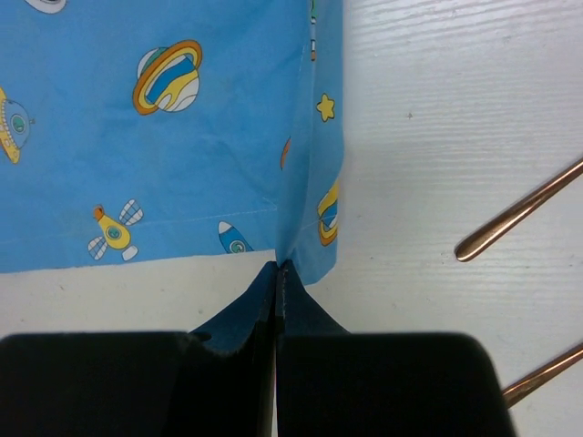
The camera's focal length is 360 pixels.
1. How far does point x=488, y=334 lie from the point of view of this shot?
8.9 inches
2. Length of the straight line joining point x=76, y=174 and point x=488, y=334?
11.8 inches
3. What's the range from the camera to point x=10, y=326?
13.2 inches
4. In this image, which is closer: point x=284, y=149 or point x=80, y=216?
point x=284, y=149
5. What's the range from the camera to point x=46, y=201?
10.7 inches
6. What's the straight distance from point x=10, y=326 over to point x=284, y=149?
12.7 inches
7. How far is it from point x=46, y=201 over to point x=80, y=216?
1.2 inches
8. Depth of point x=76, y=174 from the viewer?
10.1 inches
